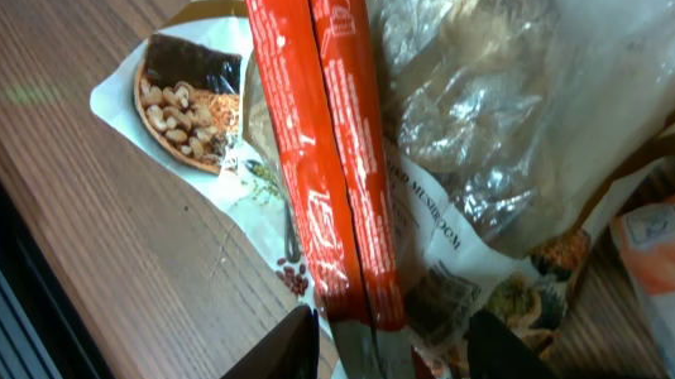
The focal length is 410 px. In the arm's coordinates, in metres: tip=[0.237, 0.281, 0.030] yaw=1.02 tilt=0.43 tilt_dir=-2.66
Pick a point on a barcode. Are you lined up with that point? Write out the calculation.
Barcode: at (439, 301)
Going straight down, the gripper lands at: (396, 329)
Gap right in the image ~ 0.009 m
Gap up in the image ~ 0.005 m
Image right, in the arm's axes = (cos(yaw), sin(yaw)) = (cos(1.02), sin(1.02)) = (0.523, 0.852)
Image up, in the arm's axes = (-sin(yaw), cos(yaw)) = (-0.852, 0.523)
Move = gap right * image right + gap up * image up = 0.009 * (0.523, 0.852) + 0.005 * (-0.852, 0.523) = (0.000, 0.010) m
Target = tip + move = (0.237, 0.281) + (0.000, 0.010) = (0.237, 0.291) m
Length of the move = sqrt(0.000**2 + 0.010**2) = 0.010 m
Lined up (within 0.02 m)? 0.010 < 0.02, so yes
